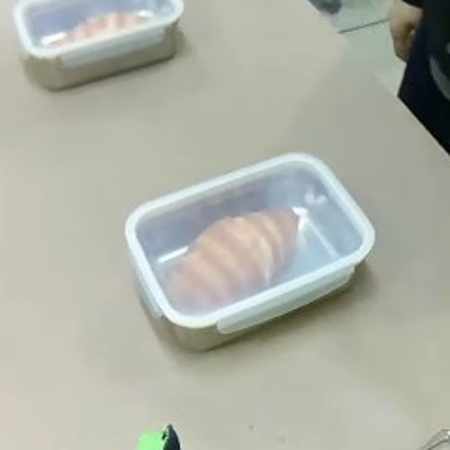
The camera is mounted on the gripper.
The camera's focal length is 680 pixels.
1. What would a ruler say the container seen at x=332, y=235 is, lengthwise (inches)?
7.8 inches
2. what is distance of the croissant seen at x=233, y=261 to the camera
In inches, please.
22.0 inches
